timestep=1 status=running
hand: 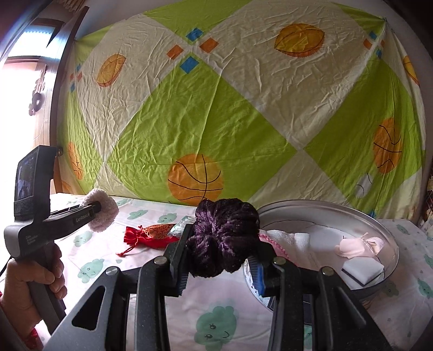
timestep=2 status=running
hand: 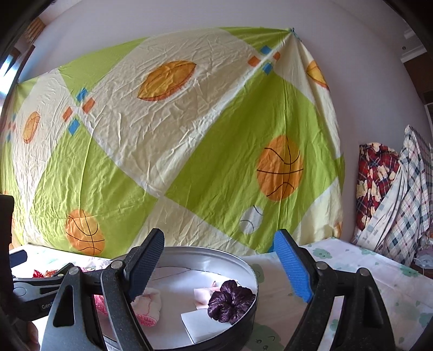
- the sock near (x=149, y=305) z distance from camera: 18.6 centimeters.
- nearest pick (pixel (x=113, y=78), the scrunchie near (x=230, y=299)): The scrunchie near (x=230, y=299).
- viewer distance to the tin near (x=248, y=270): 24.2 centimeters.
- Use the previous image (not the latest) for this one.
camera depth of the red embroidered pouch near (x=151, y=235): 27.6 centimeters.
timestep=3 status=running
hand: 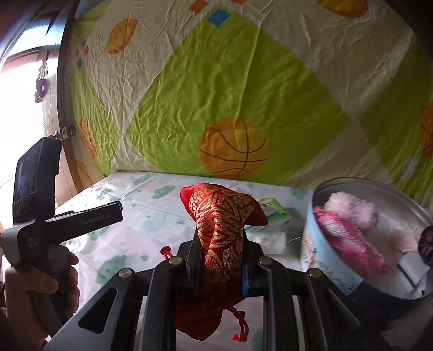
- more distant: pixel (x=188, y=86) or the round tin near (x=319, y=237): Pixel (x=188, y=86).
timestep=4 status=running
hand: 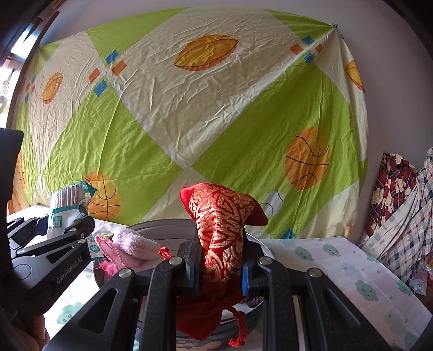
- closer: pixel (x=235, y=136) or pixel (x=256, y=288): Pixel (x=256, y=288).
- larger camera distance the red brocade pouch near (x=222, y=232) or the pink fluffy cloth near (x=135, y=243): The pink fluffy cloth.
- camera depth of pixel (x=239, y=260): 8.4 centimeters.
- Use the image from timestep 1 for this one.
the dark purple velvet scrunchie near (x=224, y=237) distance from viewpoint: 8.9 centimeters.
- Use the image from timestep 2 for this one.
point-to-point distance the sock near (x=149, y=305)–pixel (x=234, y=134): 38.8 centimeters.
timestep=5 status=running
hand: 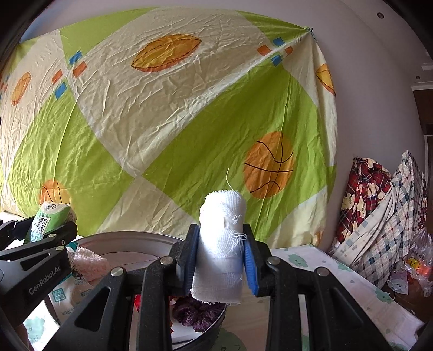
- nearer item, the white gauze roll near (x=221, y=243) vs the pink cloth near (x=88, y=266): The white gauze roll.
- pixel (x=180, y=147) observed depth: 32.7 centimeters.
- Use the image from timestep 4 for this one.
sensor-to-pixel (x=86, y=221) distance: 13.2 centimeters.
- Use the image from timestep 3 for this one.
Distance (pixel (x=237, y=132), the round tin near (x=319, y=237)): 24.1 centimeters.
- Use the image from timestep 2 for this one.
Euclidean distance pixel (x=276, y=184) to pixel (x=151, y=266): 36.3 centimeters.
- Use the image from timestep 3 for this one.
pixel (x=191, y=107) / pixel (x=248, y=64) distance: 14.3 centimeters.
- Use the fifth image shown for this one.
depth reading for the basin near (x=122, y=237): 28.2 centimeters.
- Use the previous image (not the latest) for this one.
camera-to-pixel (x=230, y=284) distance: 7.9 centimeters.
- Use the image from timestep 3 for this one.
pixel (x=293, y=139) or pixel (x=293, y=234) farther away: Pixel (x=293, y=139).
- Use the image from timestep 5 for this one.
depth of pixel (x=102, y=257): 18.9 centimeters.
